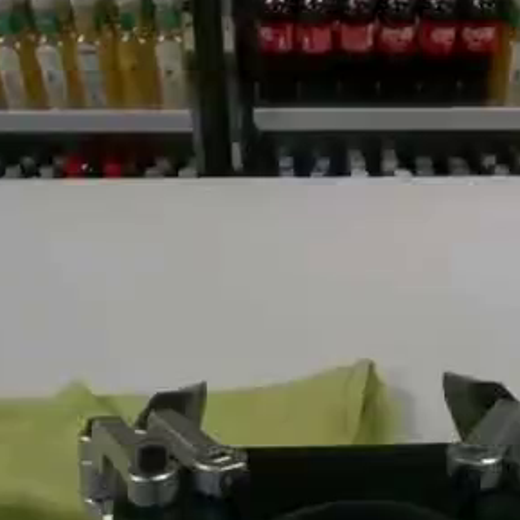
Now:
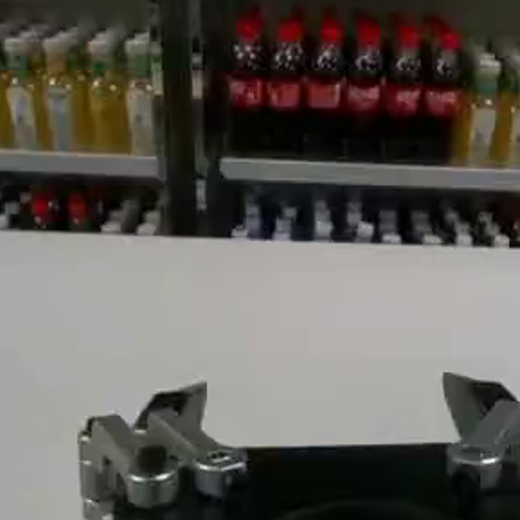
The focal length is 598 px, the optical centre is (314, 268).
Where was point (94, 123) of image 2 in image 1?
[124, 79]
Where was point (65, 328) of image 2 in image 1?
[124, 266]
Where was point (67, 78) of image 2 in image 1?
[95, 34]
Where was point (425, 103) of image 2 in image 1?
[461, 40]
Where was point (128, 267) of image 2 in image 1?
[178, 208]
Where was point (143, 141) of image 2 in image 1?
[174, 95]
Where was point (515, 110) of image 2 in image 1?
out of view
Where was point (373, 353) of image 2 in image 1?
[436, 279]
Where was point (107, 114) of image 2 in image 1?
[137, 69]
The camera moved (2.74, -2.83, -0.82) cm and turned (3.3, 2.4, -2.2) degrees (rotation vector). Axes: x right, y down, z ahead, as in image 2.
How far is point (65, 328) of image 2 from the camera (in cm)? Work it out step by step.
Match in image 1: (124, 266)
Lens distortion: small
Corrected for the turn = (124, 266) rotated by (-3.3, -2.4, 2.2) degrees = (95, 293)
Disparity in y = 293 - 328 = -35 px
Pixels from centre = 293 - 268 = 25 px
Depth = (focal length · move down - pixels from centre · move ahead) / disparity = (598 · (-2.83) - 25 · (-0.82)) / (-35) = (-1692.34 - (-20.5)) / (-35) = -1671.84 / (-35) = 47.8 cm
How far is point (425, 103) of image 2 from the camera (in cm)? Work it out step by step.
Match in image 1: (461, 40)
Lens distortion: small
Corrected for the turn = (461, 40) rotated by (-3.3, -2.4, 2.2) degrees = (440, 86)
Disparity in y = 86 - 103 = -17 px
Pixels from centre = 86 - 268 = -182 px
Depth = (focal length · move down - pixels from centre · move ahead) / disparity = (598 · (-2.83) - (-182) · (-0.82)) / (-17) = (-1692.34 - 149.24) / (-17) = -1841.58 / (-17) = 108.3 cm
